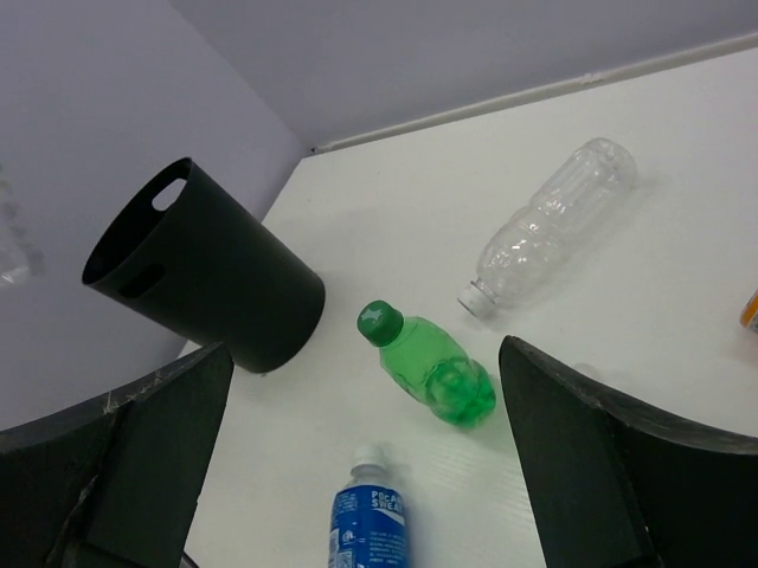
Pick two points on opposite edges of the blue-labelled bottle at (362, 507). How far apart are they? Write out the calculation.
Real size ≈ 6.0 cm
Edges: (332, 507), (404, 507)
Size in the image = 404 - 332 = 72 px
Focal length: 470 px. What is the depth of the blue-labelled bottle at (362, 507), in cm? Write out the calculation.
Depth = focal length × real size / size in the image = 470 × 6.0 / 72 = 39.2 cm
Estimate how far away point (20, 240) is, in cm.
69.7
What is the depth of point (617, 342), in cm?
38.8
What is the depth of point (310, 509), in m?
0.478
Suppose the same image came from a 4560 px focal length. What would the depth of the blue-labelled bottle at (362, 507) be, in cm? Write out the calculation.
Depth = focal length × real size / size in the image = 4560 × 6.0 / 72 = 380.0 cm
